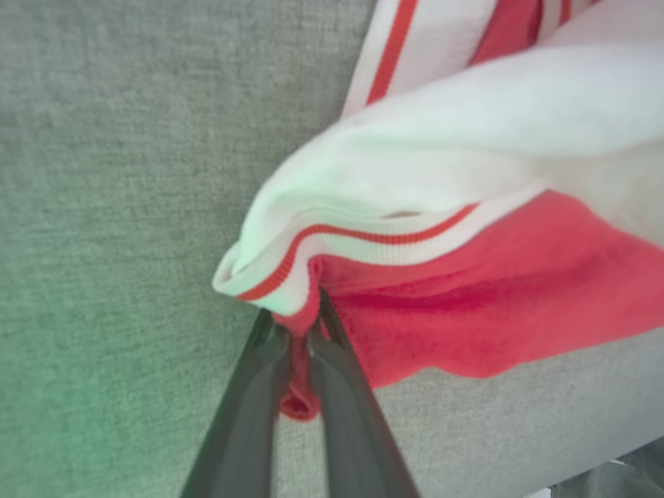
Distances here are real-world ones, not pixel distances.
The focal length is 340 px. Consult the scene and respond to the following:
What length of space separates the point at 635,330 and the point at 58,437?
0.650 feet

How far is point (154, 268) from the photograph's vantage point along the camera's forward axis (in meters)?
0.069

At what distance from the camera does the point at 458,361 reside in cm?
11.0

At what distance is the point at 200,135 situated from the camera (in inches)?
2.56

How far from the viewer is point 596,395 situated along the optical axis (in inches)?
6.19

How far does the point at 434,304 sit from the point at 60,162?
0.315ft

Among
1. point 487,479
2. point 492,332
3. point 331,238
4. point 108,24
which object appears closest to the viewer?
point 108,24

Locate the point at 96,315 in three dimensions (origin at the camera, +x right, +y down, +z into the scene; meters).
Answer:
(-0.050, 0.014, 0.068)

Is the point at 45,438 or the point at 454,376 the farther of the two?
the point at 454,376

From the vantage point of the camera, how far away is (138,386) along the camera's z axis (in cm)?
7.6

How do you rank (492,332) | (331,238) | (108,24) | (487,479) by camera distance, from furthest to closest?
(487,479) > (492,332) > (331,238) > (108,24)

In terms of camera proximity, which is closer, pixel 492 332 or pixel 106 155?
pixel 106 155

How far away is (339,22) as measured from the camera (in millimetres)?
67

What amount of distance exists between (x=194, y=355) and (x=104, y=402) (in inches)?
0.92

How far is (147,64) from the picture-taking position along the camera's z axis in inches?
2.31

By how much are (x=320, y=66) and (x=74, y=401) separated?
9.2 cm

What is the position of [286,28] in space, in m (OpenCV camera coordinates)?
(-0.009, -0.043, 0.064)

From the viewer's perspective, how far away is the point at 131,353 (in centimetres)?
7.3

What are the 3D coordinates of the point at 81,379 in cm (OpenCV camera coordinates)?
(-5.6, 3.0, 7.1)

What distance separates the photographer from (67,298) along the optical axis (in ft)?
0.215

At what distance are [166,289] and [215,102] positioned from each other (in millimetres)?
41

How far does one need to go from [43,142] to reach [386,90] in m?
0.069

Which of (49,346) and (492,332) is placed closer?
(49,346)
